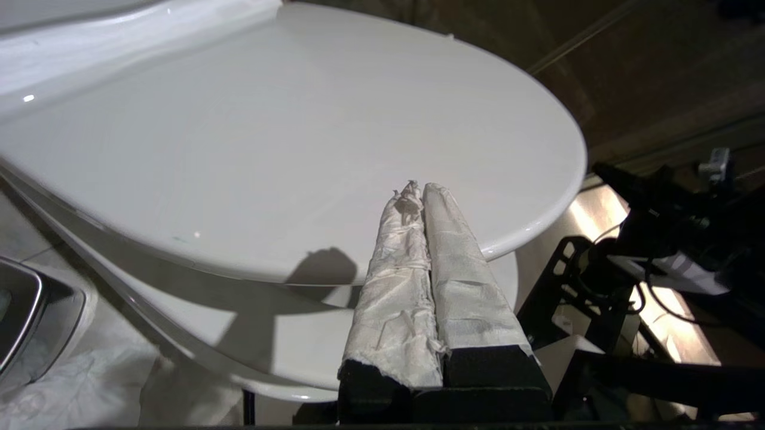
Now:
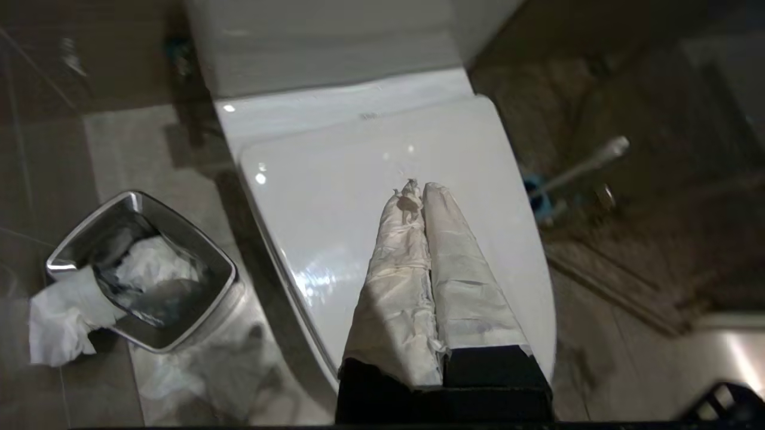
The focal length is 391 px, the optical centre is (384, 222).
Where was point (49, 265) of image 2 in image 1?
out of view
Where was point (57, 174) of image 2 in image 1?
out of view
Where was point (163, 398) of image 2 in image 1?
out of view
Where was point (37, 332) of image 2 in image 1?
out of view
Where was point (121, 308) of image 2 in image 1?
out of view
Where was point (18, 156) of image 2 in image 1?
out of view
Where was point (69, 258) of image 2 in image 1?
out of view
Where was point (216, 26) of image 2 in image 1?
out of view
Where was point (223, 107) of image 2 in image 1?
out of view
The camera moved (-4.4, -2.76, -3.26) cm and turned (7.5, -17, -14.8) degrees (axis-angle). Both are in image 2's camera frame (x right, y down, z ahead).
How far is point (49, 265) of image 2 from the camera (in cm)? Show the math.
Match in image 1: out of view, so can't triangulate
Estimated depth ≈ 53.1 cm
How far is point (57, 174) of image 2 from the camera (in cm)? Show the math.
Match in image 1: out of view, so can't triangulate
Estimated depth ≈ 64.4 cm
